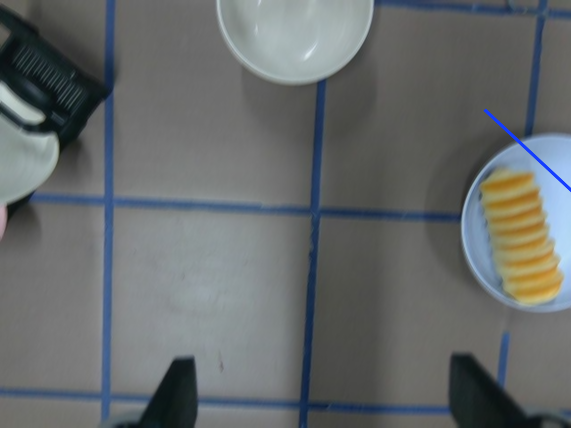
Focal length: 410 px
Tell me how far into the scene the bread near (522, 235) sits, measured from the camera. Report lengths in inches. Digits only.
17.6
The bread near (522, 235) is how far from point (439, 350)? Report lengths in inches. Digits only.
6.7
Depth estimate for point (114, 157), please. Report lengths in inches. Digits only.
18.7
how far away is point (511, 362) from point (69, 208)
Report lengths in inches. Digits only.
22.2
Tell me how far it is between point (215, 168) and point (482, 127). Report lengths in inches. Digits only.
12.3
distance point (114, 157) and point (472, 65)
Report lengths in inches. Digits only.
16.7
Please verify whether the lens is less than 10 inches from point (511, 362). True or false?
False
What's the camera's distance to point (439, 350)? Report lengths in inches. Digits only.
19.9
